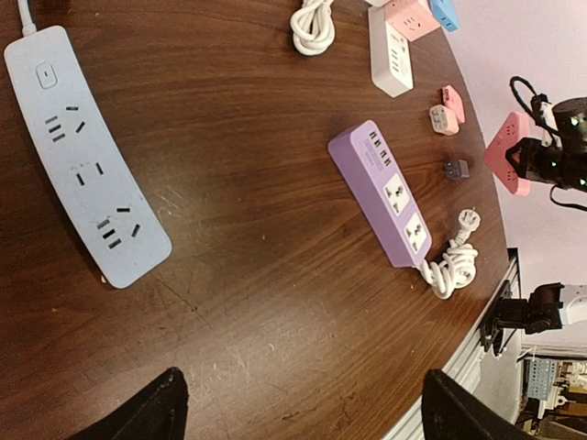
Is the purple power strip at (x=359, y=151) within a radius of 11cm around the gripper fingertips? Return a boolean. False
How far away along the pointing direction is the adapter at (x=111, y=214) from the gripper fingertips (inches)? 2.9in
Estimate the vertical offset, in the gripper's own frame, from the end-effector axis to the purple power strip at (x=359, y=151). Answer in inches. 1.5in up
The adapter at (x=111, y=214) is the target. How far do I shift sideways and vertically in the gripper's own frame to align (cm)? 10.7cm left / 3.2cm up
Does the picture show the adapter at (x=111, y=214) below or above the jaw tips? Above
